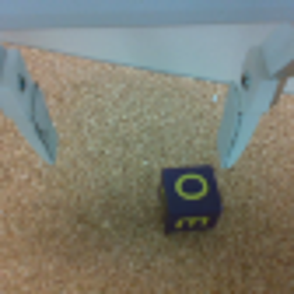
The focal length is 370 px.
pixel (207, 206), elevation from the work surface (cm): 3
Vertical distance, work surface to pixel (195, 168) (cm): 3
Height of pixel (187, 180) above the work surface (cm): 3
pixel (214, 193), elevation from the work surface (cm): 3
